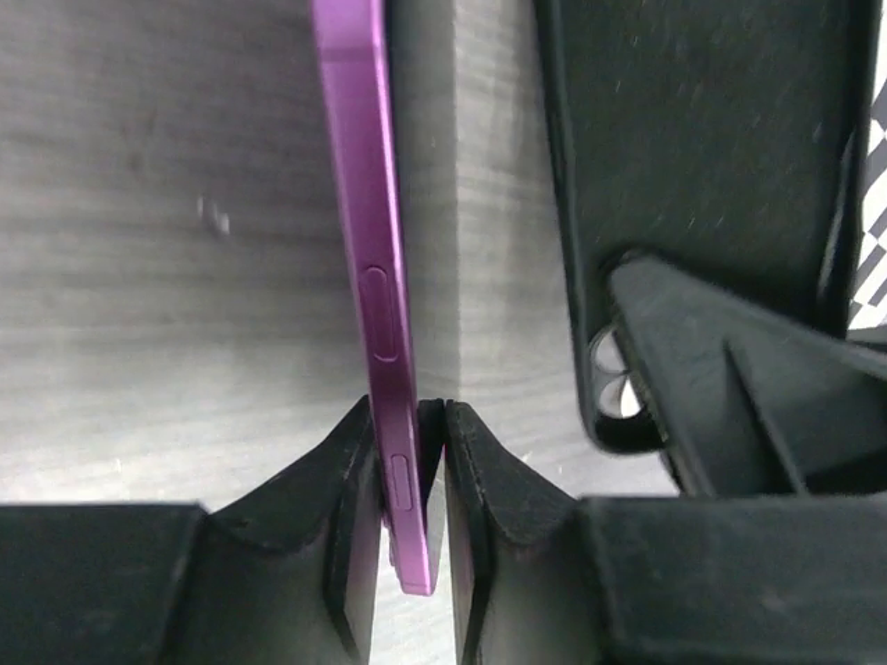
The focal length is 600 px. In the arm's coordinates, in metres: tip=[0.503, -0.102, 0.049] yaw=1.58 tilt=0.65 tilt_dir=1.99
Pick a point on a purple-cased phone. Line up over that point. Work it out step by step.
Purple-cased phone: pixel (363, 28)
Where the gripper would land: (355, 352)
Error right in the image ≈ -0.028 m
Error up in the image ≈ 0.092 m
Image right, in the arm's axes = (cos(yaw), sin(yaw)) = (cos(1.58), sin(1.58)) = (-0.009, 1.000)
Image up, in the arm's axes = (-sin(yaw), cos(yaw)) = (-1.000, -0.009)
Move = error right * image right + error up * image up = -0.028 * (-0.009, 1.000) + 0.092 * (-1.000, -0.009) = (-0.092, -0.029) m
New position = tip + move = (0.503, -0.102) + (-0.092, -0.029) = (0.411, -0.131) m
Distance to move = sqrt((-0.092)^2 + (-0.029)^2) = 0.096 m
Lined up already (within 0.02 m)? 0.096 >= 0.02, so no
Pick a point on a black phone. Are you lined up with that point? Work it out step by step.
Black phone: pixel (711, 91)
Where the gripper would land: (355, 352)
Error right in the image ≈ 0.094 m
Error up in the image ≈ 0.063 m
Image right, in the arm's axes = (cos(yaw), sin(yaw)) = (cos(1.58), sin(1.58)) = (-0.009, 1.000)
Image up, in the arm's axes = (-sin(yaw), cos(yaw)) = (-1.000, -0.009)
Move = error right * image right + error up * image up = 0.094 * (-0.009, 1.000) + 0.063 * (-1.000, -0.009) = (-0.064, 0.093) m
New position = tip + move = (0.503, -0.102) + (-0.064, 0.093) = (0.439, -0.009) m
Distance to move = sqrt((-0.064)^2 + 0.093^2) = 0.113 m
Lined up (within 0.02 m)? 0.113 >= 0.02, so no
